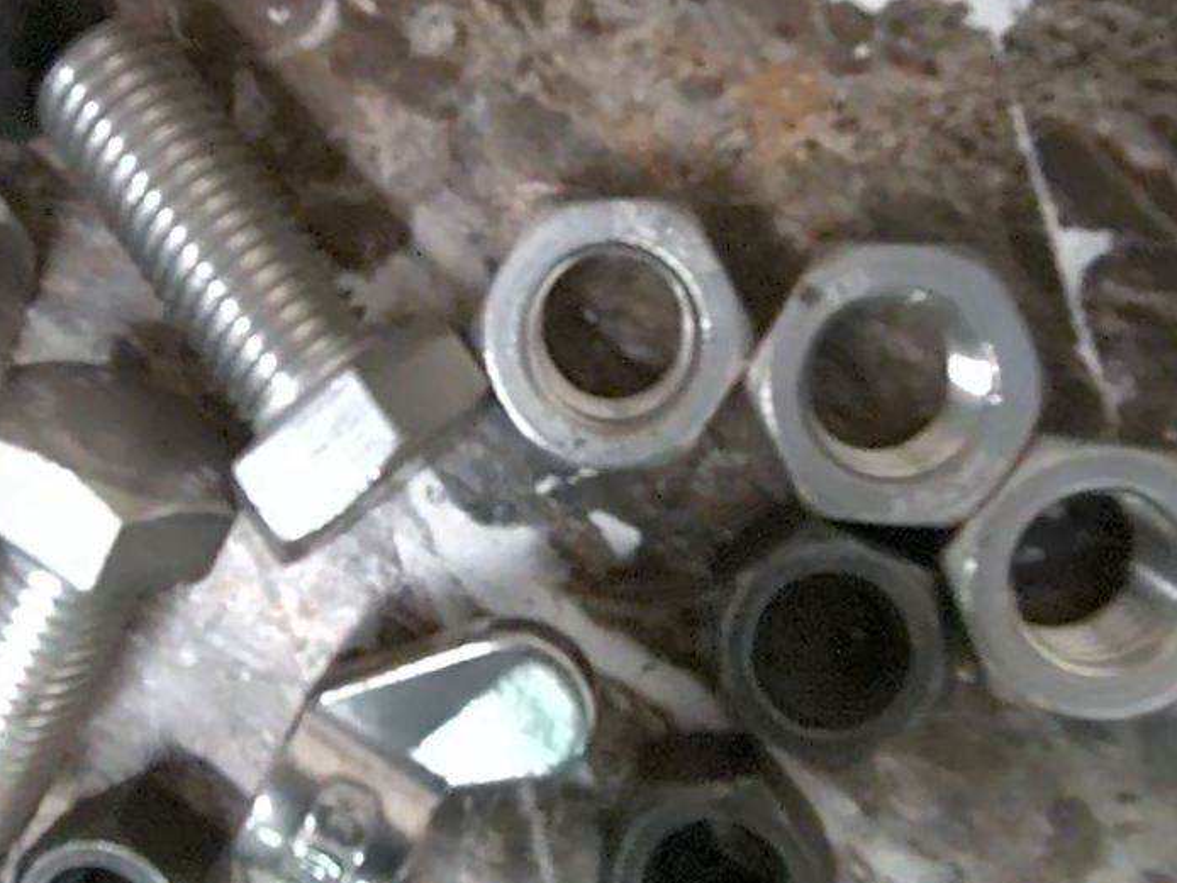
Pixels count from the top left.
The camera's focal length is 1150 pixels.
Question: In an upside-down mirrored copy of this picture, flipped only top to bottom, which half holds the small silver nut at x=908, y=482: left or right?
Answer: right

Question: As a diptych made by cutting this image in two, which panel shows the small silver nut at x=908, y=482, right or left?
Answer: right

